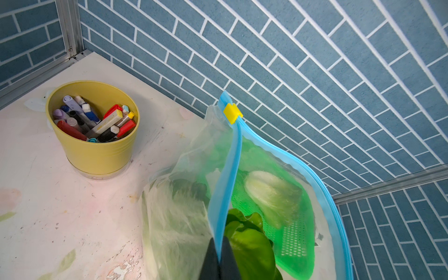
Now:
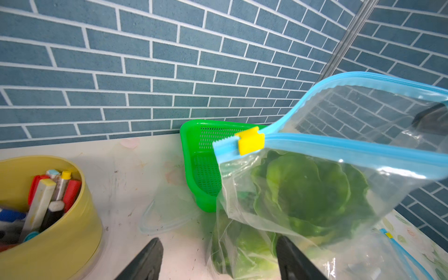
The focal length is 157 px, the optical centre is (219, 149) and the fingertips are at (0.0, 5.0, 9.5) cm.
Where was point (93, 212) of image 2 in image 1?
[131, 145]
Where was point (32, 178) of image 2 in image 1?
[113, 104]
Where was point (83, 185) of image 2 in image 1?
[135, 128]
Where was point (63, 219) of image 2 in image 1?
[114, 143]
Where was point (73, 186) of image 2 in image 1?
[130, 124]
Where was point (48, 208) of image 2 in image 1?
[110, 127]
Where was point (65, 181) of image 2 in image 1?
[128, 118]
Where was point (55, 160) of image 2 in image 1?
[131, 102]
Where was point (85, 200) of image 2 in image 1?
[131, 138]
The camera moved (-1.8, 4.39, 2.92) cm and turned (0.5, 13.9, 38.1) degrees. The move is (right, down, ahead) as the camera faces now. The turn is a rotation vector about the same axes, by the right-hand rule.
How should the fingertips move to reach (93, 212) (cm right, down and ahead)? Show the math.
Match in image 1: (131, 145)
Lens distortion: small, but non-square pixels can throw off triangulation
Estimated depth ≈ 21.8 cm
Right of the camera ≈ -17.4 cm
Down from the camera ≈ 8.1 cm
From the fingertips = (right, down, depth) - fingertips = (-17.4, 8.1, 21.8) - (0.0, 5.0, 9.5) = (-17.4, 3.1, 12.3) cm
Would closing now pinch that exact spot? no
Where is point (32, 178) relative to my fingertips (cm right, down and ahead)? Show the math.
Match in image 1: (113, 104)
Lens distortion: small, but non-square pixels can throw off triangulation
Estimated depth ≈ 19.9 cm
Right of the camera ≈ -23.7 cm
Down from the camera ≈ 3.3 cm
From the fingertips = (right, down, depth) - fingertips = (-23.7, 3.3, 19.9) - (0.0, 5.0, 9.5) = (-23.7, -1.7, 10.4) cm
Would closing now pinch that exact spot? no
